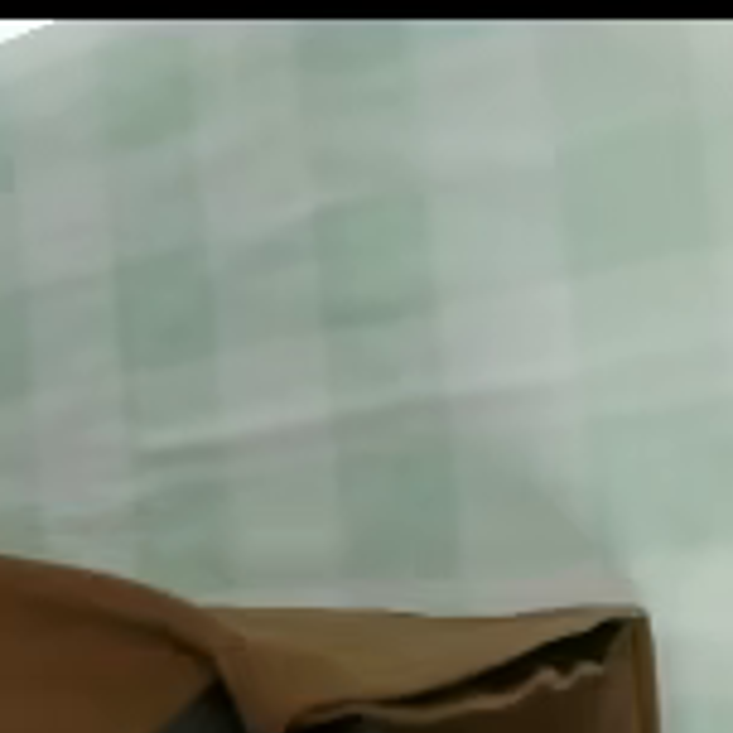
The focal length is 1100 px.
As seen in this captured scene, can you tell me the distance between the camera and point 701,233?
32.6cm

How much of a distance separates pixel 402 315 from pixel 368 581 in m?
0.085

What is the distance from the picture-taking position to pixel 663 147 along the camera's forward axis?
33.3 centimetres

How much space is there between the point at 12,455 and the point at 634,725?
24.2cm

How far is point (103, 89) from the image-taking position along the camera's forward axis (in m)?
0.409

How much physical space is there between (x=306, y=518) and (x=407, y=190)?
4.33 inches

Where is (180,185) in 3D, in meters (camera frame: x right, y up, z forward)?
(-0.065, 0.063, 0.392)

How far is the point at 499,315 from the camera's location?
34.5 centimetres

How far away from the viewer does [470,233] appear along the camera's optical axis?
35.1 centimetres

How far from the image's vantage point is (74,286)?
40.6 cm

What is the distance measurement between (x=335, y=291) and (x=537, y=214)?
0.068 metres

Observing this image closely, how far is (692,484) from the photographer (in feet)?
1.047

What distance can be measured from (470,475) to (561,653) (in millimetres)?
61

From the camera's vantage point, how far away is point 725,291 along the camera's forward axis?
0.322 metres

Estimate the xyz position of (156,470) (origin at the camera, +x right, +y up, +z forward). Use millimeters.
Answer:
(-74, -36, 385)

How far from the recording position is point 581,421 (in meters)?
0.333

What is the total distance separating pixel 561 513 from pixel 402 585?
5.5cm

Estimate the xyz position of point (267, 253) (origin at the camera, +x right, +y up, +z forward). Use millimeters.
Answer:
(-33, 38, 376)
